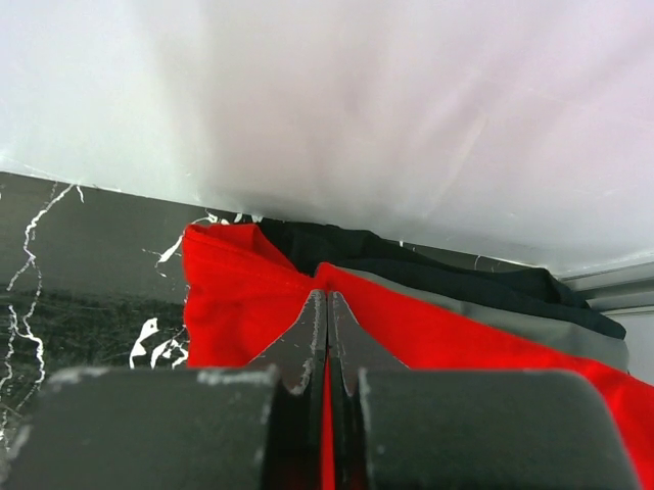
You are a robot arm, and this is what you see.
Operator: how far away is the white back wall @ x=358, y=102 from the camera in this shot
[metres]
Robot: 0.133 m
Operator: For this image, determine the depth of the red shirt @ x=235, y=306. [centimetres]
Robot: 17.7 cm
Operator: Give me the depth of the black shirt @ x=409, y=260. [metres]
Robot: 0.255 m
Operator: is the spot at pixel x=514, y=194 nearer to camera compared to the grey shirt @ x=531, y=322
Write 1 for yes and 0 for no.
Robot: 1
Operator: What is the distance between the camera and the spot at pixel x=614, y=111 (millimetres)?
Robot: 123 mm
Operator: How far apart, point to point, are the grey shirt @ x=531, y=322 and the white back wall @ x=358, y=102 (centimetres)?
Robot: 18.3 cm
